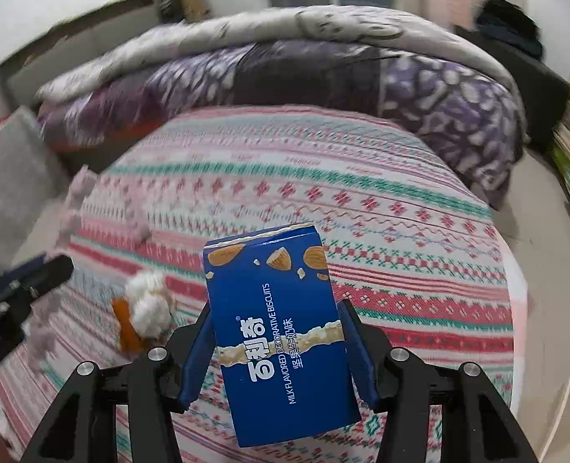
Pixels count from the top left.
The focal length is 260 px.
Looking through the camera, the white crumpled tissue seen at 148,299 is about 18 cm away.
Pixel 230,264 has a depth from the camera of 11 cm.
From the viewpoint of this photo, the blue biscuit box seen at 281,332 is 10 cm away.
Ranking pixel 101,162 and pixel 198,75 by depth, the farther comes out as pixel 101,162.
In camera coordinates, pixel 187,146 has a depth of 35 cm.
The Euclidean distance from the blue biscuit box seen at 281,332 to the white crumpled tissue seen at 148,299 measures 14 cm.
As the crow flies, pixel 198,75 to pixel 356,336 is 55 cm.
